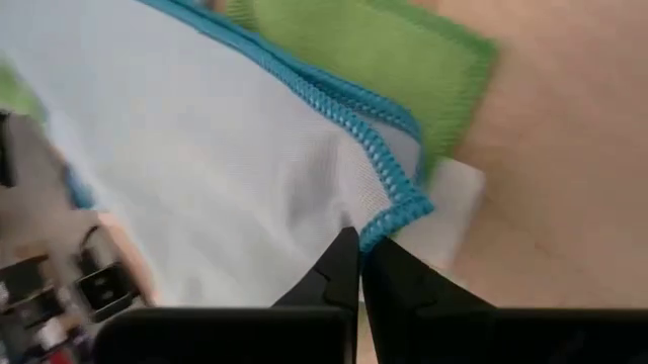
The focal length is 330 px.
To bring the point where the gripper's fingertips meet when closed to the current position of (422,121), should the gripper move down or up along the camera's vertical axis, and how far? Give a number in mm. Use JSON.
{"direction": "up", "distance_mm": 41}

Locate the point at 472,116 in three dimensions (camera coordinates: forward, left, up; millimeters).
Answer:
(110, -50, 23)

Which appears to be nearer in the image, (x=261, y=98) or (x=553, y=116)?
(x=553, y=116)

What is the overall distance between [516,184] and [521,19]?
0.165ft

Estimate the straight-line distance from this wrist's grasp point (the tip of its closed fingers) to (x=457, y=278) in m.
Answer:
0.051

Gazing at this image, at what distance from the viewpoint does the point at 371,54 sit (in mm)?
125

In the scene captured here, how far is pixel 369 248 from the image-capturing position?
0.088 meters

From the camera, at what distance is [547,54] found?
0.093m

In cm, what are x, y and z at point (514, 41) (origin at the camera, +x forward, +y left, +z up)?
(9.7, -5.7, 4.3)

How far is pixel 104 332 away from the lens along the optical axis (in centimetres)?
3.5

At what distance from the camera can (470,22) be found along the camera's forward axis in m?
0.103

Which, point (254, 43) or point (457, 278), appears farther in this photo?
point (254, 43)

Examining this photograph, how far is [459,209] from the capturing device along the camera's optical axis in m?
0.121

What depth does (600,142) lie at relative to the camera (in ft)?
0.300

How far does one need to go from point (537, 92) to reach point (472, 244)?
57 millimetres

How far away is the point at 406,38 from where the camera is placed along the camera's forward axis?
11.6 centimetres

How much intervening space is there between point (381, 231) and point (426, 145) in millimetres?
43

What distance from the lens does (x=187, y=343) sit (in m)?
0.036

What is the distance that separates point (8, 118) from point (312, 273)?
0.738m

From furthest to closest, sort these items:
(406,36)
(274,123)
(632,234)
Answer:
(274,123)
(406,36)
(632,234)

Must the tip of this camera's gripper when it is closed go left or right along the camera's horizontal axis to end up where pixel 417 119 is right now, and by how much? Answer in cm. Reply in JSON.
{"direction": "right", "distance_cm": 2.3}

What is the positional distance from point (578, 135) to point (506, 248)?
0.043 m

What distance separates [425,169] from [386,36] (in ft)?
0.168

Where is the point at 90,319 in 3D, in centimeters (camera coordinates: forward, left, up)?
(33.4, 24.2, -13.9)

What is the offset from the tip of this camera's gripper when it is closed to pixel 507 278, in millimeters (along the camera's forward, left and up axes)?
(9, -56, -16)

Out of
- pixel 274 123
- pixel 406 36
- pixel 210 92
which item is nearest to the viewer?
pixel 406 36
